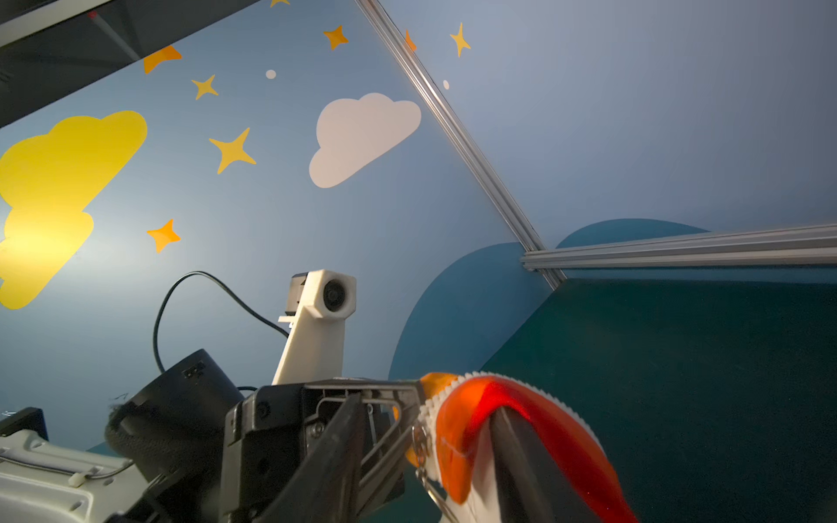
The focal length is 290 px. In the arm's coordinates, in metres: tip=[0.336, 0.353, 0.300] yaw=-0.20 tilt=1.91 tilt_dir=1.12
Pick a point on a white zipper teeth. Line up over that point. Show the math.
White zipper teeth: at (428, 411)
Where the gripper would land: below the picture
Error right in the picture ≈ 0.000 m
Error up in the picture ≈ 0.003 m
Picture right, in the arm's axes = (cos(yaw), sin(yaw)) = (cos(-0.20), sin(-0.20)) = (0.980, -0.199)
Picture up, in the arm's axes = (-sin(yaw), cos(yaw)) = (0.199, 0.980)
Move = error right × picture right + error up × picture up = 0.000 × (0.980, -0.199) + 0.003 × (0.199, 0.980) = (0.001, 0.003) m
New position = tip + move = (0.336, 0.353) + (0.001, 0.003) = (0.337, 0.356) m
Length of the move = √(0.001² + 0.003²) = 0.003 m
Lined up before the move (within 0.02 m)? 0.003 < 0.02, so yes
